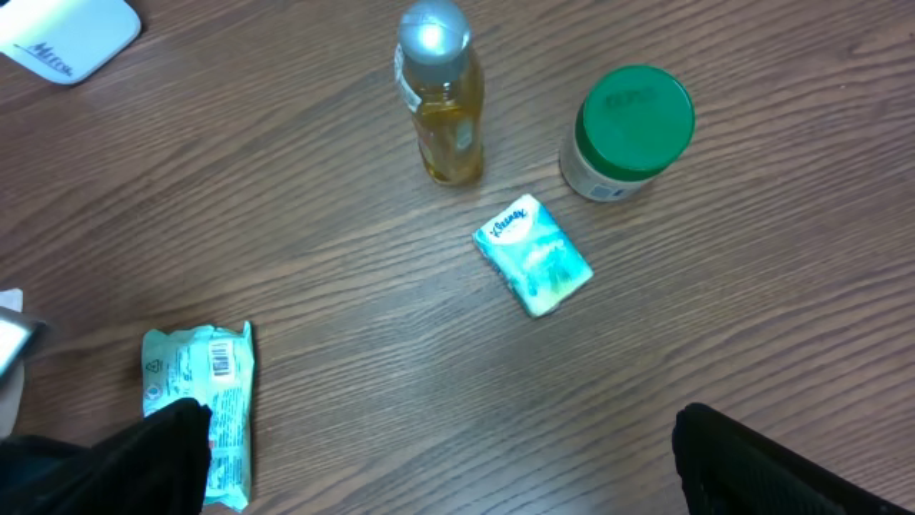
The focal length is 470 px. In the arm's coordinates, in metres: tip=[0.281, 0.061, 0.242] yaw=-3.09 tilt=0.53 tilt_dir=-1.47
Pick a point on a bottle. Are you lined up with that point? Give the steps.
Bottle: at (436, 63)
Spot straight below the gripper: (465, 338)
Offset right in the picture ≈ -0.012 m
Offset up in the picture ≈ 0.130 m
Picture right, in the arm's axes = (cos(yaw), sin(yaw)) = (cos(-3.09), sin(-3.09)) = (-0.999, -0.052)
Picture up, in the arm's axes = (-sin(yaw), cos(yaw)) = (0.052, -0.999)
Move = offset right × picture right + offset up × picture up = -0.012 × (-0.999, -0.052) + 0.130 × (0.052, -0.999) = (0.019, -0.129) m
New position = tip + move = (0.281, 0.061) + (0.019, -0.129) = (0.300, -0.068) m
Length of the move = √(0.019² + (-0.129)²) = 0.130 m
Lined up (within 0.02 m)? 0.130 ≥ 0.02, so no
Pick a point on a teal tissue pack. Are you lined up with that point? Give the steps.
Teal tissue pack: at (525, 245)
Spot straight below the gripper: (465, 338)
Offset right in the picture ≈ 0.041 m
Offset up in the picture ≈ 0.066 m
Picture right, in the arm's axes = (cos(yaw), sin(yaw)) = (cos(-3.09), sin(-3.09)) = (-0.999, -0.052)
Picture up, in the arm's axes = (-sin(yaw), cos(yaw)) = (0.052, -0.999)
Move = offset right × picture right + offset up × picture up = 0.041 × (-0.999, -0.052) + 0.066 × (0.052, -0.999) = (-0.038, -0.068) m
New position = tip + move = (0.281, 0.061) + (-0.038, -0.068) = (0.243, -0.007) m
Length of the move = √((-0.038)² + (-0.068)²) = 0.078 m
Lined up (within 0.02 m)? 0.078 ≥ 0.02, so no
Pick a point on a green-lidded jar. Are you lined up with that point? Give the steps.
Green-lidded jar: at (631, 135)
Spot straight below the gripper: (465, 338)
Offset right in the picture ≈ 0.097 m
Offset up in the picture ≈ 0.124 m
Picture right, in the arm's axes = (cos(yaw), sin(yaw)) = (cos(-3.09), sin(-3.09)) = (-0.999, -0.052)
Picture up, in the arm's axes = (-sin(yaw), cos(yaw)) = (0.052, -0.999)
Move = offset right × picture right + offset up × picture up = 0.097 × (-0.999, -0.052) + 0.124 × (0.052, -0.999) = (-0.090, -0.129) m
New position = tip + move = (0.281, 0.061) + (-0.090, -0.129) = (0.191, -0.068) m
Length of the move = √((-0.090)² + (-0.129)²) = 0.157 m
Lined up (within 0.02 m)? 0.157 ≥ 0.02, so no
